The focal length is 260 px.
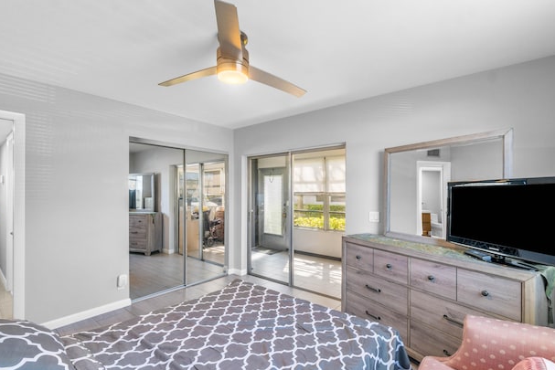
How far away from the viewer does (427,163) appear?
2596 millimetres

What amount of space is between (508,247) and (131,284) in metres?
4.20

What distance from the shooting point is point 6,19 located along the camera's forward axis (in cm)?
170

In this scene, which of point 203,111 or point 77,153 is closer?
point 77,153

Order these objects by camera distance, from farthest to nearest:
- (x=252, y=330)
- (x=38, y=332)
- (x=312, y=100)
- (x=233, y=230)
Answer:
(x=233, y=230)
(x=312, y=100)
(x=252, y=330)
(x=38, y=332)

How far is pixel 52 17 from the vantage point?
1.68m

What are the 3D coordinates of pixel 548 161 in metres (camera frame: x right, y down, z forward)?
(2.14, -0.19, 1.99)

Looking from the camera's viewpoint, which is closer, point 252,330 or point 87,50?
point 252,330

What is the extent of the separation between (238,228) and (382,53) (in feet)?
11.2

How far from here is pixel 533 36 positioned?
1791 mm

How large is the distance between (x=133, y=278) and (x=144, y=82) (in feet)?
8.55

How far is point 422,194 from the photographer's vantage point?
2617 millimetres

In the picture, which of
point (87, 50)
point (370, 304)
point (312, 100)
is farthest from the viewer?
point (312, 100)

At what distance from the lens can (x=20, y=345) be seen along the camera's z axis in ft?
3.39

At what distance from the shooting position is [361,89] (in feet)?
9.29

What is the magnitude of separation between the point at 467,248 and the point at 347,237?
3.47ft

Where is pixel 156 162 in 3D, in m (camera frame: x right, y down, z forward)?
(-1.76, -0.33, 3.81)

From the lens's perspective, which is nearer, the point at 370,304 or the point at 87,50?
the point at 87,50

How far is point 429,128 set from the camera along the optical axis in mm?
2625

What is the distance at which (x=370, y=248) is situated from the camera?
2487 millimetres

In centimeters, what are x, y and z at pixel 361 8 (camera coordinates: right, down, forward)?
(51, -107, 156)

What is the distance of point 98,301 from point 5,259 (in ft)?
3.50

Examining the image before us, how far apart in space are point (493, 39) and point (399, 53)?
63 centimetres
